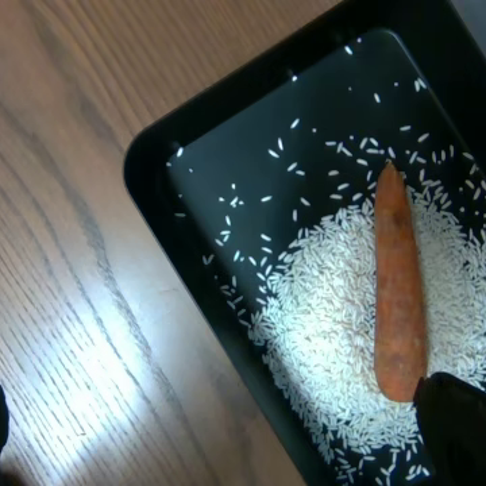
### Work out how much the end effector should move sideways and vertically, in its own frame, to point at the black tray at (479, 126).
Go 14.9 centimetres right and 2.5 centimetres up.

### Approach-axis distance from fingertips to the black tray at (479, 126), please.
Estimated 17.2 centimetres.

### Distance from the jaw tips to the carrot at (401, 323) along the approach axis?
Estimated 12.0 centimetres.

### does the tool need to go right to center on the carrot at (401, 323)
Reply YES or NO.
YES

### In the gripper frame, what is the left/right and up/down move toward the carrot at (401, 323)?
The gripper should go 10.3 centimetres right and 6.8 centimetres down.

